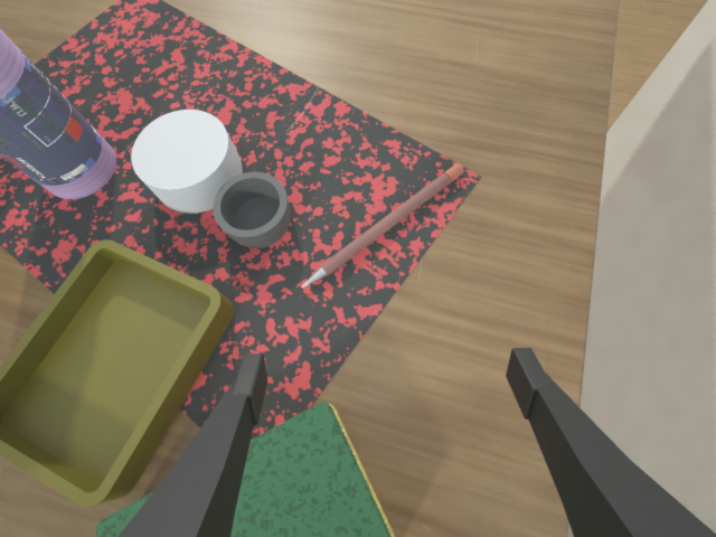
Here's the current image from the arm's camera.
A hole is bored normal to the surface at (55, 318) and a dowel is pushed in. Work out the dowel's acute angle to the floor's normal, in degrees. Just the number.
89
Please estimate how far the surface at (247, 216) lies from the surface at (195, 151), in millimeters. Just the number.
45
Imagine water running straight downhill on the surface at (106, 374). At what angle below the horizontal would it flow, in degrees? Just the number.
0
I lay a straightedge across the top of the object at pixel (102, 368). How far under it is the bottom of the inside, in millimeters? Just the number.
15
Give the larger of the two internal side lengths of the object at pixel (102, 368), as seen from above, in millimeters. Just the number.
96
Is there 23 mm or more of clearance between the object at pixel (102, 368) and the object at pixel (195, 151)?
Yep
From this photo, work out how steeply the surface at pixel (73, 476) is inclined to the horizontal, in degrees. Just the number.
89
